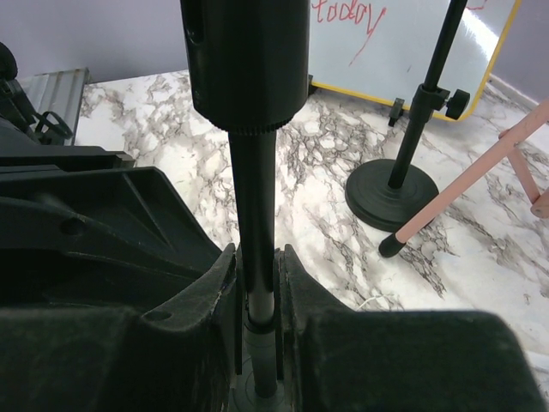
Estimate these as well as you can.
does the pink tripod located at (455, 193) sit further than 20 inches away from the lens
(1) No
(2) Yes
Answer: 1
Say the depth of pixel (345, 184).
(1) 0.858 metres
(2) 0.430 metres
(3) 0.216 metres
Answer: 2
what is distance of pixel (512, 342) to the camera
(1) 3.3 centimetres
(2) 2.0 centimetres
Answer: 1
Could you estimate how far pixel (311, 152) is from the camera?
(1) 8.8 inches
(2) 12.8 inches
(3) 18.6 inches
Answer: 3
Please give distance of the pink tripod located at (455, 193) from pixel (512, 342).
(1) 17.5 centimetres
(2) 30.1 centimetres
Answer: 2
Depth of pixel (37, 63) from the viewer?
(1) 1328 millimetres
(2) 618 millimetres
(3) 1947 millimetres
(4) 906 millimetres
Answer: 2
